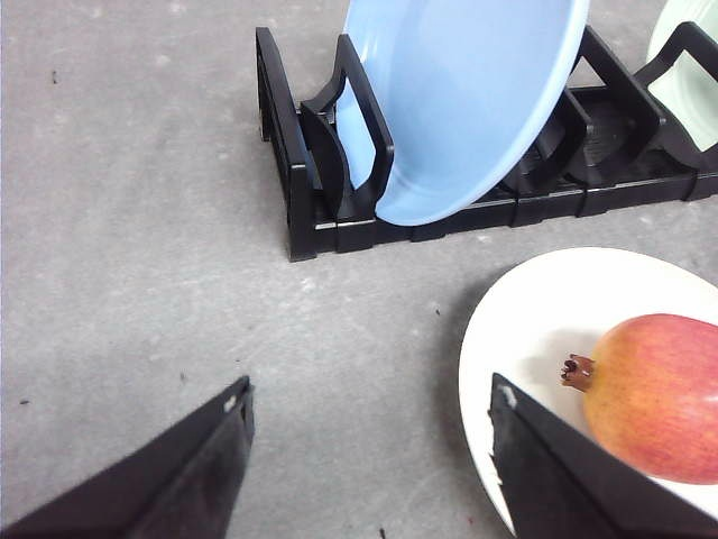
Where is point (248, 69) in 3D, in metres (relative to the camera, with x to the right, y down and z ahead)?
(-0.101, -0.161, 0.414)

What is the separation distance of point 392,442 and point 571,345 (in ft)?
0.416

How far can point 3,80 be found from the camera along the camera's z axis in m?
0.371

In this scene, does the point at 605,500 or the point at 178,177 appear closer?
the point at 605,500

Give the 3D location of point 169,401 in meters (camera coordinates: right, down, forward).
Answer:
(-0.103, 0.067, 0.258)

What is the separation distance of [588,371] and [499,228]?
0.421 feet

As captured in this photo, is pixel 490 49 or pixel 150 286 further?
pixel 150 286

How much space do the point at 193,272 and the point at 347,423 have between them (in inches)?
5.00

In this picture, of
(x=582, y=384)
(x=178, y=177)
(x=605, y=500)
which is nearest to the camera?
(x=605, y=500)

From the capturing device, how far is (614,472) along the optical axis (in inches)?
3.34

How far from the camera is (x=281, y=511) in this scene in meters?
0.237

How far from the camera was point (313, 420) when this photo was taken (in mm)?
263

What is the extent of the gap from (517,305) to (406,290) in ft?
0.219

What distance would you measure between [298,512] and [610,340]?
0.170 metres

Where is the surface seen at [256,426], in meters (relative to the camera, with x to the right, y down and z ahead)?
(-0.059, 0.079, 0.257)

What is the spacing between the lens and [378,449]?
25.9 cm

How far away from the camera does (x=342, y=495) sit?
0.245 m

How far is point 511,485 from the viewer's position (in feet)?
0.363

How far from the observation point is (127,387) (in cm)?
25.9

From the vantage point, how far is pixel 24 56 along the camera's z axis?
0.388 m

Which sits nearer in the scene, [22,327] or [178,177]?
[22,327]

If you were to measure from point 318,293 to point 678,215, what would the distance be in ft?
0.909

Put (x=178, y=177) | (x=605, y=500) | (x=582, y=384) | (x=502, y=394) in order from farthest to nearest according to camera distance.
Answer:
(x=178, y=177) > (x=582, y=384) > (x=502, y=394) > (x=605, y=500)
